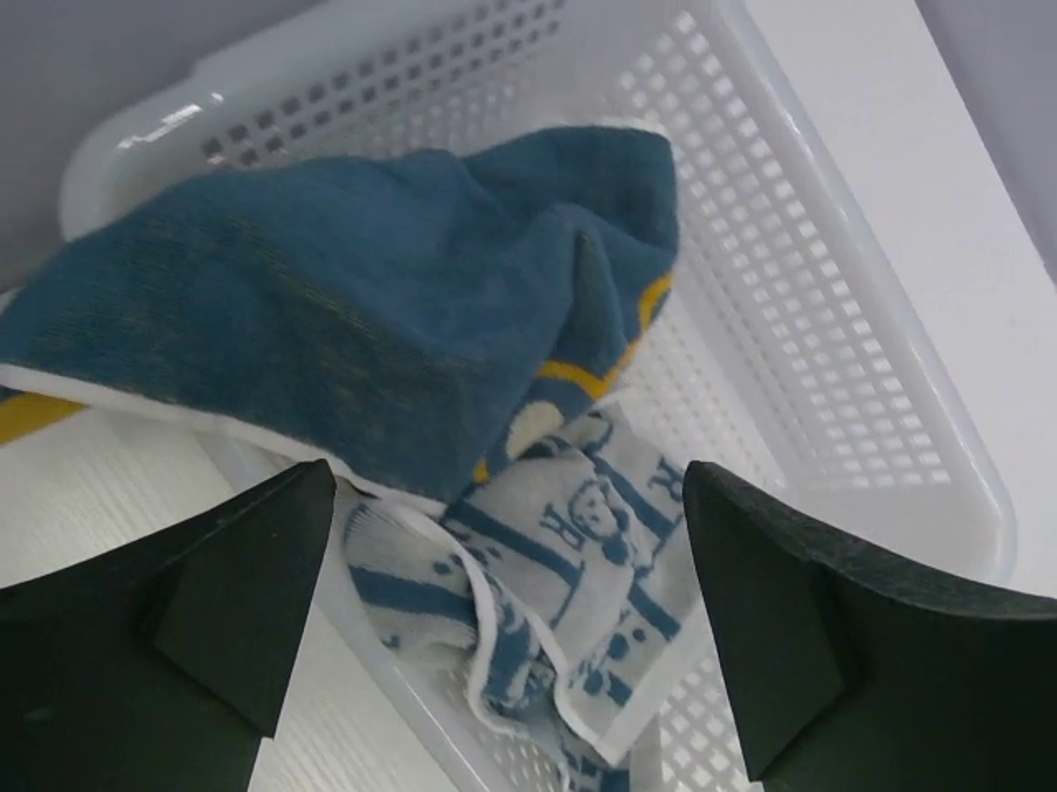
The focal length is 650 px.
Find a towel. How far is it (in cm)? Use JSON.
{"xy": [398, 320], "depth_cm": 21.7}
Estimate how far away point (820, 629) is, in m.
0.083
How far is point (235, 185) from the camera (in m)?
0.209
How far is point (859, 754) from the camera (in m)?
0.076
